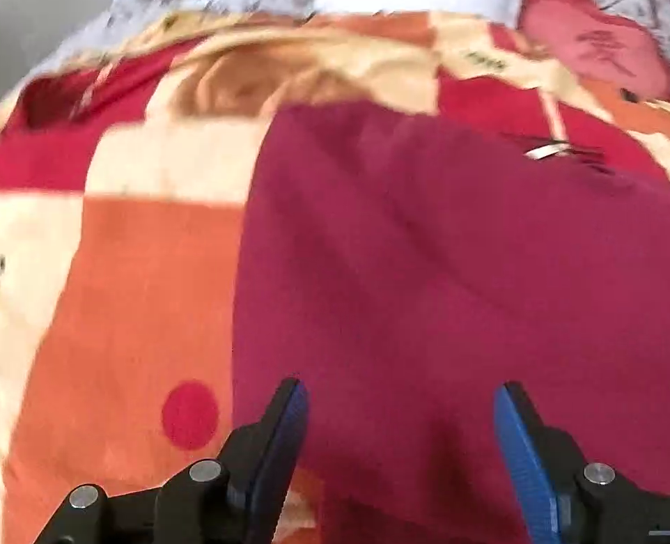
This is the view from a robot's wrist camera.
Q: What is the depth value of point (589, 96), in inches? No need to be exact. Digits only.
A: 18
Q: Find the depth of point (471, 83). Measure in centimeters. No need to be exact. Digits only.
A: 40
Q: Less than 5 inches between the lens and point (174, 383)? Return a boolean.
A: false
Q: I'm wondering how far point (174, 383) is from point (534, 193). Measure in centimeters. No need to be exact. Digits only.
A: 23
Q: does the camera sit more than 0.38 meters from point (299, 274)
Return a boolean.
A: false
